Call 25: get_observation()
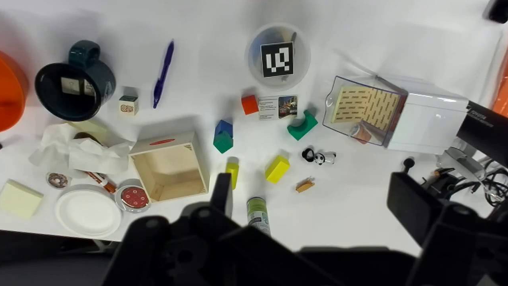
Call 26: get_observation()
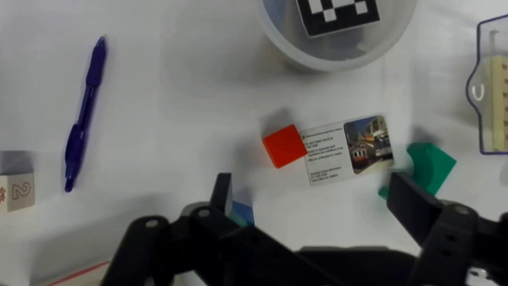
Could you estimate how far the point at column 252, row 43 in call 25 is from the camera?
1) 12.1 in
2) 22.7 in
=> 2
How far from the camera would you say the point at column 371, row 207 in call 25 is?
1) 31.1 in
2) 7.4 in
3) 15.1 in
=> 1
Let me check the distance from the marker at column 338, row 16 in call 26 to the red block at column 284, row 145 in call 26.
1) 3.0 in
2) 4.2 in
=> 2
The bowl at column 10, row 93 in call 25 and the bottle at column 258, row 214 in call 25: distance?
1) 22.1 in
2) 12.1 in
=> 1
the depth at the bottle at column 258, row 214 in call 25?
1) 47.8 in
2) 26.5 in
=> 2
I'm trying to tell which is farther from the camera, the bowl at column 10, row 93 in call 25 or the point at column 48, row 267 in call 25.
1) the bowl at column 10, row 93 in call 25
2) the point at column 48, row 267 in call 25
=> 2
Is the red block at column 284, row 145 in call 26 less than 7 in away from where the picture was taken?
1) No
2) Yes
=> 1
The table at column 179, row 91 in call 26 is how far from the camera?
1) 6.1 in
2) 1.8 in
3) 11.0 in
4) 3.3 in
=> 3
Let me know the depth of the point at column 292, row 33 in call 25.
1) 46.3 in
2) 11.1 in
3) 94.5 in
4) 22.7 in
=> 4
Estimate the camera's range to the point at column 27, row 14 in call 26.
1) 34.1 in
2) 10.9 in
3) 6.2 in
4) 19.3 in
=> 2
